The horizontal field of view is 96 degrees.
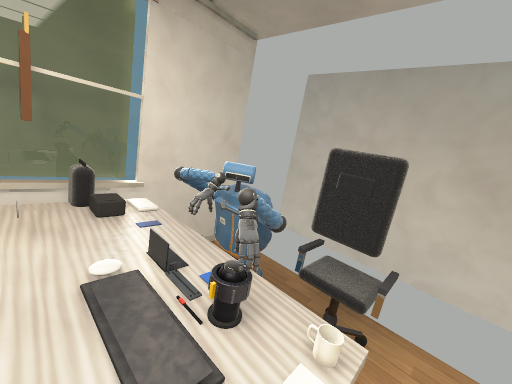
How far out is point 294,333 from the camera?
0.876 metres

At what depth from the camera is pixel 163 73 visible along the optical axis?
2.187 m

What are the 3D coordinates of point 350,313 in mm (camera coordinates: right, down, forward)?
(919, 1182, 2239)

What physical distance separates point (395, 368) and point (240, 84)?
314.6 centimetres

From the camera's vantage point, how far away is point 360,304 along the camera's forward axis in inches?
57.98

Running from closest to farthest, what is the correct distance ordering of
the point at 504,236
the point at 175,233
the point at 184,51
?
the point at 175,233
the point at 184,51
the point at 504,236

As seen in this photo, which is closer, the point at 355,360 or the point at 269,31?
the point at 355,360

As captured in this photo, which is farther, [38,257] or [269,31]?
[269,31]

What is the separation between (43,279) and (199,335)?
0.677 m

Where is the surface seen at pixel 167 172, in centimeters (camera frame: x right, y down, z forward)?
(-95.6, -21.1, 248.6)

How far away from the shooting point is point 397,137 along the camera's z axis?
3041 mm

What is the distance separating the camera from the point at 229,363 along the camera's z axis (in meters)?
0.713

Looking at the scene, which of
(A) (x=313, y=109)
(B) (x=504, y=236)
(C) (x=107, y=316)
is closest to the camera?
(C) (x=107, y=316)

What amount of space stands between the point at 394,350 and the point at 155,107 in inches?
118.04

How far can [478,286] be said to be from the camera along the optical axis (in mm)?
2565

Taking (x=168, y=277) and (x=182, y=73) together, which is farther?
(x=182, y=73)

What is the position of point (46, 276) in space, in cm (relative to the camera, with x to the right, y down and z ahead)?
(-84.9, 34.2, 93.2)

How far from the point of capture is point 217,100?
2.691m

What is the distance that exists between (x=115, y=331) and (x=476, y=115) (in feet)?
11.882

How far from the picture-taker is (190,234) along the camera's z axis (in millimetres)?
1551

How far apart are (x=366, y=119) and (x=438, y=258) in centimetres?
201.3

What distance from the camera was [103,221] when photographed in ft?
4.939

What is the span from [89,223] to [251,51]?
259.2 cm
